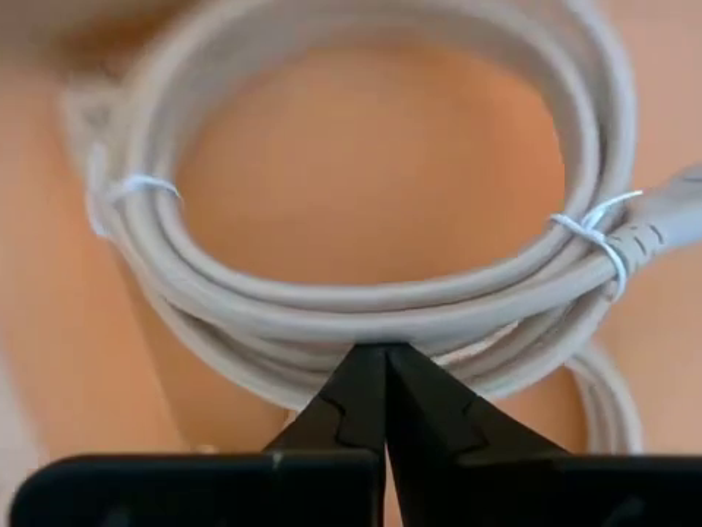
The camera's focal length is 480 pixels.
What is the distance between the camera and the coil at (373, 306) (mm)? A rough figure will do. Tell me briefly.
The coil at (373, 306) sits about 105 millimetres away.
